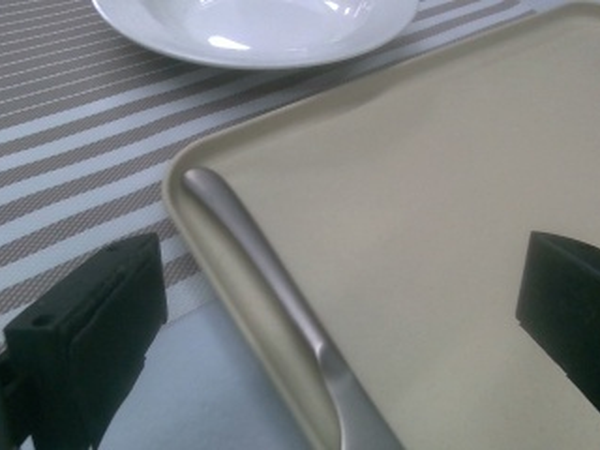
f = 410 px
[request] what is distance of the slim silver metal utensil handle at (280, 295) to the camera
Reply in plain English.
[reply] Roughly 0.168 m from the viewpoint.
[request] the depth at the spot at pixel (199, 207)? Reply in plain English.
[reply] I'd estimate 0.189 m.
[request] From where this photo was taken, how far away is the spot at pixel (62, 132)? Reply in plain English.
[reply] I'd estimate 0.217 m.
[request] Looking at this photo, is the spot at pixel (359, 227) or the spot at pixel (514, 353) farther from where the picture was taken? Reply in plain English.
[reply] That would be the spot at pixel (359, 227).
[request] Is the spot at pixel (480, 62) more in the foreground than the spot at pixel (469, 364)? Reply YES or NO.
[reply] NO
